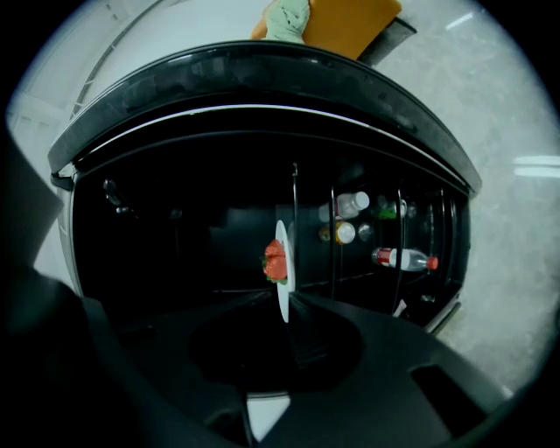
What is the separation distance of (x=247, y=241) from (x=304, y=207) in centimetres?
20.6

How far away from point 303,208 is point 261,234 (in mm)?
154

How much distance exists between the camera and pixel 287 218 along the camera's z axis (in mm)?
396

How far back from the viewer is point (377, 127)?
0.301 ft

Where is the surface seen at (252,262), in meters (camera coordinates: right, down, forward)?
(-0.088, 0.120, 0.400)

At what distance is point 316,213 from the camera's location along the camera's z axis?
42.8 centimetres

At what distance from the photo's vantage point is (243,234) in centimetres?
39.4

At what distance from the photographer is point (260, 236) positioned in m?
0.400

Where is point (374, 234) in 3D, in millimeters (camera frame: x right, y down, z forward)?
(359, 39, 444)

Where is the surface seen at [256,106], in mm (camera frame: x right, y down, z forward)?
(-18, -87, 78)

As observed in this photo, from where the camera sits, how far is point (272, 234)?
404 millimetres

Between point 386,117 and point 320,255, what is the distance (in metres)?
0.412

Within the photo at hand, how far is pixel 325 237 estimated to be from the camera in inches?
15.14

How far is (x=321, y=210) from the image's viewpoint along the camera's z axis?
0.407 meters

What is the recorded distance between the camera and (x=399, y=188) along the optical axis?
0.197m

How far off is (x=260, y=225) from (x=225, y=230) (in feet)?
0.357
